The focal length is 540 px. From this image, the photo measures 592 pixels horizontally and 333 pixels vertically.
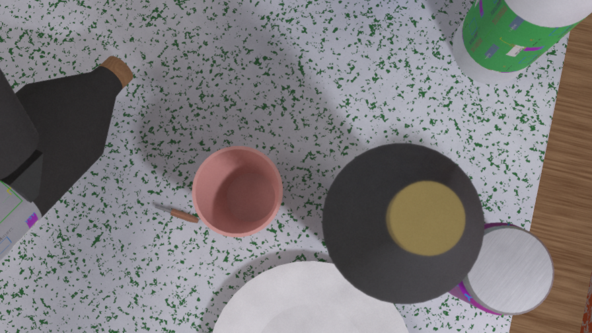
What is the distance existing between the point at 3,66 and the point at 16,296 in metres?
0.240

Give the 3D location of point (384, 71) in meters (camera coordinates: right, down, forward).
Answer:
(0.089, -0.095, 0.545)

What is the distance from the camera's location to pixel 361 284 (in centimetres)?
28.7

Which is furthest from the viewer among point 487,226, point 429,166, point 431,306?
point 431,306

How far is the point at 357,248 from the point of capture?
0.885 feet

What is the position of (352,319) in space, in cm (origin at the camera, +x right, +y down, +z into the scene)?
(5.3, 14.4, 51.3)

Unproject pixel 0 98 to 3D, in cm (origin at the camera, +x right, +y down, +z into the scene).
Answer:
(-18.0, -4.1, 33.0)

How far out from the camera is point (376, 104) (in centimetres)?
54.2

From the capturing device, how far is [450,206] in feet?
0.719

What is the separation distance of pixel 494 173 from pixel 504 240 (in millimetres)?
140

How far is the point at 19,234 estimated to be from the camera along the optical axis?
434 mm

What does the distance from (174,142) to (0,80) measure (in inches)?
9.05

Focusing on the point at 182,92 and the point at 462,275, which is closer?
the point at 462,275

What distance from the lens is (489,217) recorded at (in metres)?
0.521

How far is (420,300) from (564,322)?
98.6cm

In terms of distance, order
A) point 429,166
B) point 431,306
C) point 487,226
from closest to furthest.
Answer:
point 429,166
point 487,226
point 431,306

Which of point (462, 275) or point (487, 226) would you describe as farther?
point (487, 226)

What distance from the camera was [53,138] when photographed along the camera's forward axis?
0.439m

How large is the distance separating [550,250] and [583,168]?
0.187m

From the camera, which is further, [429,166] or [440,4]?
[440,4]

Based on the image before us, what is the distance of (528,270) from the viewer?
396 millimetres

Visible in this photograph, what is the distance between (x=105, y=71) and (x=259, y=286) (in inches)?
9.75

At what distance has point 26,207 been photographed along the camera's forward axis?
428 millimetres
